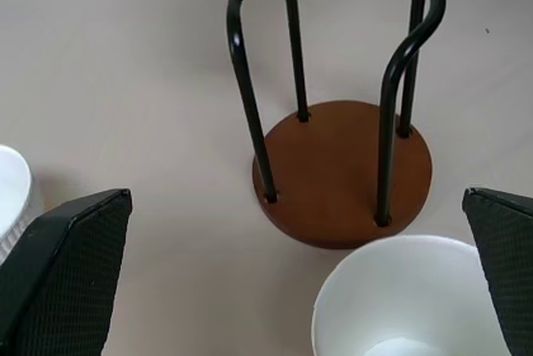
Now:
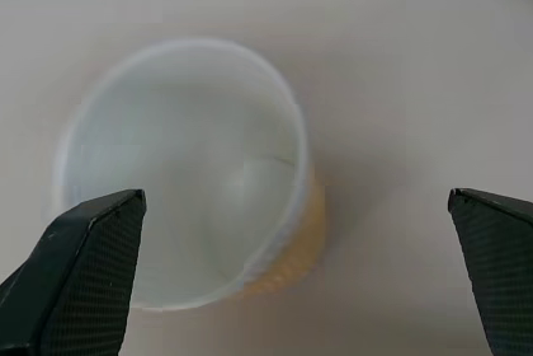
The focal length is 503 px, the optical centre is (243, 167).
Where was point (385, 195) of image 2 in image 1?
[146, 253]
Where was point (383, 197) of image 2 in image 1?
[144, 254]
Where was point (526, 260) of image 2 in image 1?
on the gripper
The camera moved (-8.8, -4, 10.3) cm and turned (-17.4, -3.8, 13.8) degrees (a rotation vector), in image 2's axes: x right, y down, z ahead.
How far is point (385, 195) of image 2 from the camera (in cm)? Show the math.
Match in image 1: (146, 253)
Lens distortion: small
With the camera's turn undone = (146, 253) rotated by (17.4, 3.8, -13.8) degrees = (186, 117)
Disparity in x = 186 − 385 = -199 px
Pixels from centre = 186 − 243 = -57 px
Depth = (focal length × move right − pixels from centre × move ahead) / disparity = (503 × (-8.8) − (-57) × 10.3) / (-199) = (-4426.4 − (-587.1)) / (-199) = -3839.3 / (-199) = 19.3 cm
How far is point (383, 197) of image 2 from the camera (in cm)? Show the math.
Match in image 1: (144, 254)
Lens distortion: small
With the camera's turn undone = (144, 254) rotated by (17.4, 3.8, -13.8) degrees = (184, 118)
Disparity in x = 184 − 383 = -199 px
Pixels from centre = 184 − 243 = -59 px
Depth = (focal length × move right − pixels from centre × move ahead) / disparity = (503 × (-8.8) − (-59) × 10.3) / (-199) = (-4426.4 − (-607.7)) / (-199) = -3818.7 / (-199) = 19.2 cm
